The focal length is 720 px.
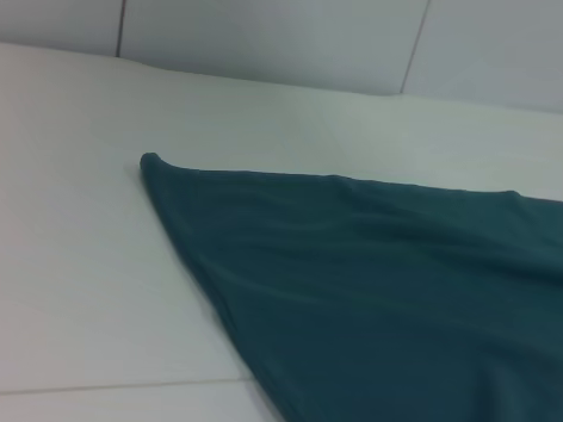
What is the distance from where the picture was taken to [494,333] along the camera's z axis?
0.473 m

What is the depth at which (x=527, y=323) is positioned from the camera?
0.494m

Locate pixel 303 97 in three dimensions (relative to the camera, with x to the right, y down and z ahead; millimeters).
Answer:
(27, -141, 904)

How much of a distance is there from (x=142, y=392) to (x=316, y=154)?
15.98 inches

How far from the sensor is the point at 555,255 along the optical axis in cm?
59.7

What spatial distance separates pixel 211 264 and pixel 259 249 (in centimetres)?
4.8

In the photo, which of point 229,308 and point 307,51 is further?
point 307,51

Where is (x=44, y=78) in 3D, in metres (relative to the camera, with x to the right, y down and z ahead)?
(-0.244, -0.137, 0.755)

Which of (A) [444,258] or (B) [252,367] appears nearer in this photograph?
(B) [252,367]

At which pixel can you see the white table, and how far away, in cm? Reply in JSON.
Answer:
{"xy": [26, 286], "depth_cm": 41.5}

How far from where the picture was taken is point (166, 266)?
18.48 inches

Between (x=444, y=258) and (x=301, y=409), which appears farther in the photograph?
(x=444, y=258)

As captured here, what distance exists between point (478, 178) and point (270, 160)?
9.11 inches

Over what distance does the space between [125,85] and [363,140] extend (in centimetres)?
26.4

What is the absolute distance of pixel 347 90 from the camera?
38.36 inches

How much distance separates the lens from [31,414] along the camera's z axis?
0.327 m

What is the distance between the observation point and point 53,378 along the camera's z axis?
1.154 feet

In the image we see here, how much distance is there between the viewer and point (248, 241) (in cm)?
51.9

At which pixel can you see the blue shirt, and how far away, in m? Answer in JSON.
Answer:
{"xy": [431, 310], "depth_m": 0.484}
